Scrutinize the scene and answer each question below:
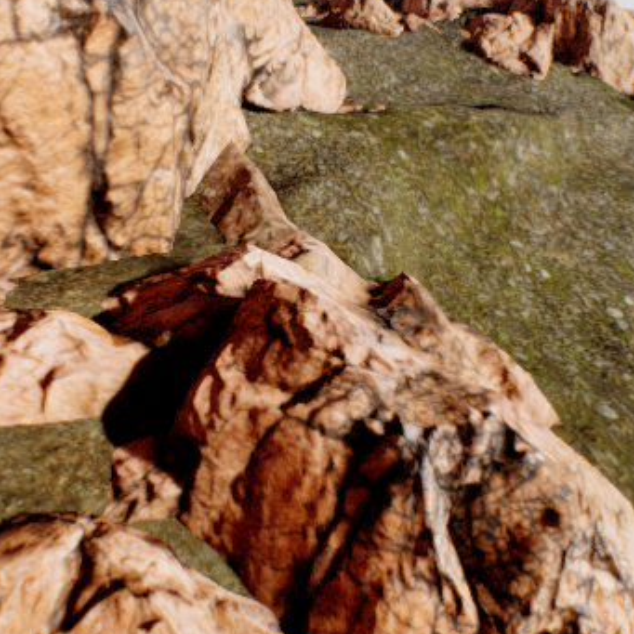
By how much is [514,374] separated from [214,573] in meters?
19.1

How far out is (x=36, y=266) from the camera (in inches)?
1037

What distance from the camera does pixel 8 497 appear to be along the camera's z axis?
57.9 ft

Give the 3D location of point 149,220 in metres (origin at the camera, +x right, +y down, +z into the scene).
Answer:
(-8.24, -4.87, 29.09)

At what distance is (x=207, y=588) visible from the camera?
17383 millimetres

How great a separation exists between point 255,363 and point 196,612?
791 cm

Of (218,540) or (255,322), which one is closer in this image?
(218,540)

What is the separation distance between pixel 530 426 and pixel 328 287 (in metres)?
13.3

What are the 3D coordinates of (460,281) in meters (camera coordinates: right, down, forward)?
(9.86, -2.58, 40.76)

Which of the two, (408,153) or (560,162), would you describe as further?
(560,162)

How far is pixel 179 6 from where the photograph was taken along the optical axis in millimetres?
25897

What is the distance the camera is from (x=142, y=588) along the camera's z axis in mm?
15562

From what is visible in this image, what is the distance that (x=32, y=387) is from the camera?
20340 mm

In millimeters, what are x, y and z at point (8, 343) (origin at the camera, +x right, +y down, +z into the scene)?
(-10905, 828, 21289)

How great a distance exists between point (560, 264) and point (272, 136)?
25419mm

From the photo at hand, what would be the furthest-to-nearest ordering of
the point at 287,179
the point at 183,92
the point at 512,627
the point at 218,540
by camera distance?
1. the point at 287,179
2. the point at 183,92
3. the point at 218,540
4. the point at 512,627

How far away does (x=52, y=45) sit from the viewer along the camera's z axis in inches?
826

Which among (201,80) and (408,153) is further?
(408,153)

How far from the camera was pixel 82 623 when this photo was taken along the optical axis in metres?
14.9

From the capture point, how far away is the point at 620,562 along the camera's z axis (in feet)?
59.9

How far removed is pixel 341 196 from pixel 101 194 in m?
17.2

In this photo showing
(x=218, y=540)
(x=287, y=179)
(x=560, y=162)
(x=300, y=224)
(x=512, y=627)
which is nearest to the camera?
(x=512, y=627)

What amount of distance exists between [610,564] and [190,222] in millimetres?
25666
